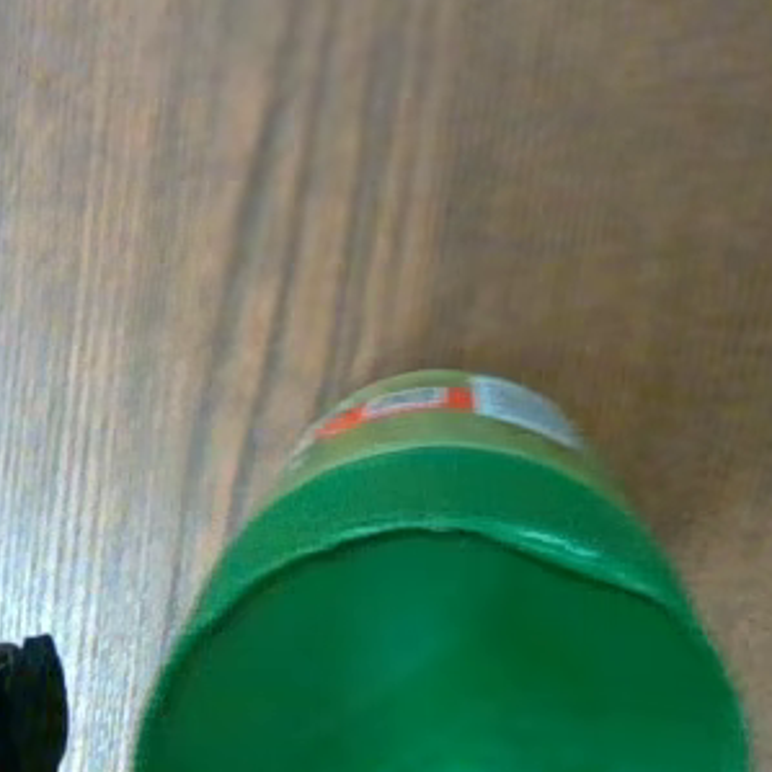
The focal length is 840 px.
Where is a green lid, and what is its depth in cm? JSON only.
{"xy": [445, 682], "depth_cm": 7.6}
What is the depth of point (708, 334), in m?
0.161
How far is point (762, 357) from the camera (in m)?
0.162
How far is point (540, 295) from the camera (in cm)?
15.9
